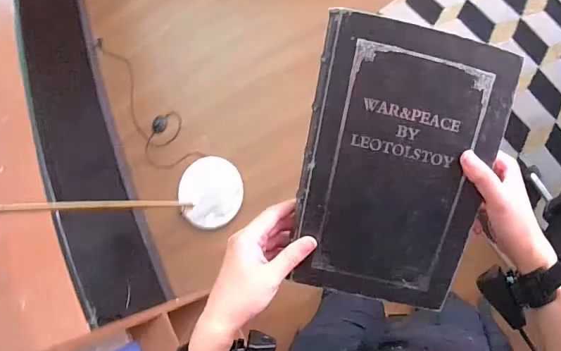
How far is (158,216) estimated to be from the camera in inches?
62.95

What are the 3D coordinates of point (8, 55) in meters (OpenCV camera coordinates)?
(-0.988, -0.471, 1.311)

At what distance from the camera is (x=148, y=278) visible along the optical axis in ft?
4.715

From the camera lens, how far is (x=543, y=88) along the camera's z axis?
4.069ft

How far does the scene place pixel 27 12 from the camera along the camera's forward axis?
1.658 meters

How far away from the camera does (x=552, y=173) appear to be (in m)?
1.170

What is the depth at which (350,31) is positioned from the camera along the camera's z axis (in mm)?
347

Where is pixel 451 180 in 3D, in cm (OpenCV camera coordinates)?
(15.4, 0.2, 37.1)

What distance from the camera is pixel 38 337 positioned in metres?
1.136

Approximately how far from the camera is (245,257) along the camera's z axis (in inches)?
15.60

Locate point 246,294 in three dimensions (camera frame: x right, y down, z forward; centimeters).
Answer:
(-3.2, 10.9, 38.9)

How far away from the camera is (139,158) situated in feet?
5.387
